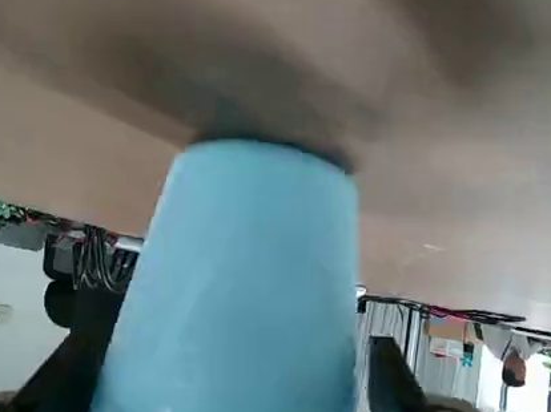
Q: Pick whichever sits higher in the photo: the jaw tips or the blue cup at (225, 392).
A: the jaw tips
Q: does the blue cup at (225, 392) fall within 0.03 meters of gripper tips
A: no
